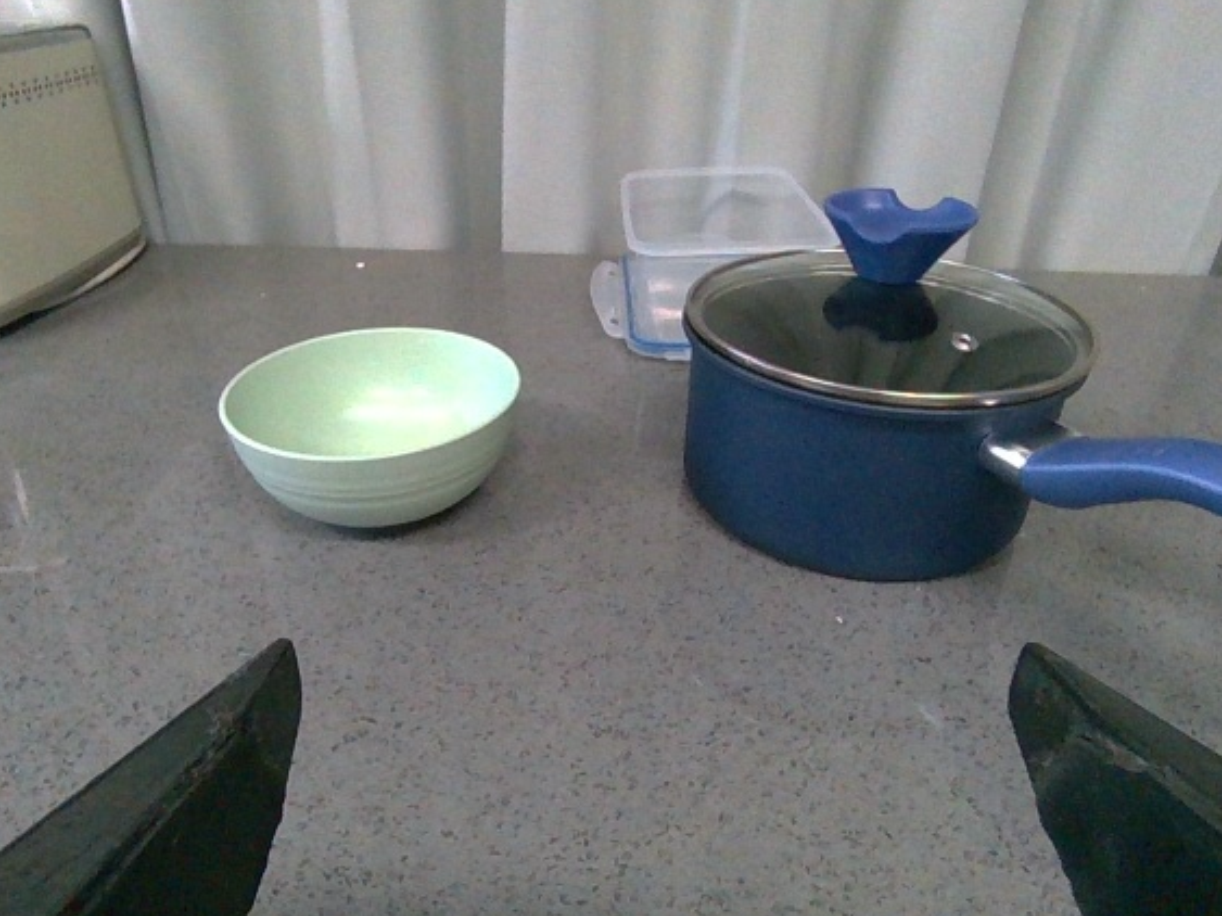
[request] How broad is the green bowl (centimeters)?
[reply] about 12.0 cm
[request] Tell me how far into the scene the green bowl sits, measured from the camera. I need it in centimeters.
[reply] about 44.0 cm
